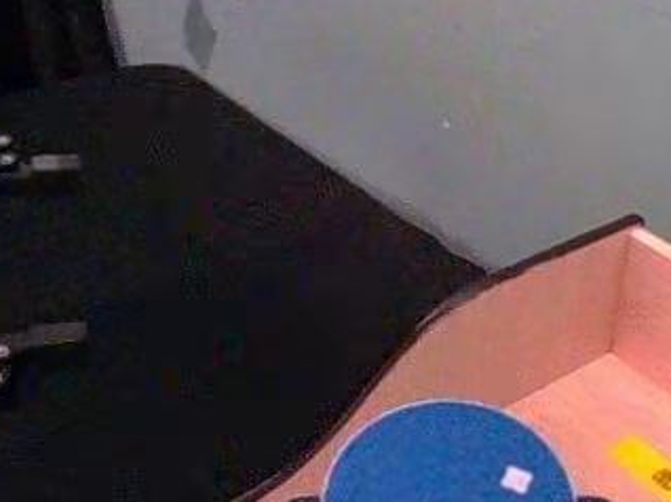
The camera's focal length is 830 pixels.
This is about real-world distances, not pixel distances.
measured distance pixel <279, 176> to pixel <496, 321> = 14.7 inches
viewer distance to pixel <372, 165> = 22.8 inches
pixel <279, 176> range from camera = 24.1 inches
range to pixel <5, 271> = 20.9 inches
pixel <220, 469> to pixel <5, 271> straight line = 9.0 inches
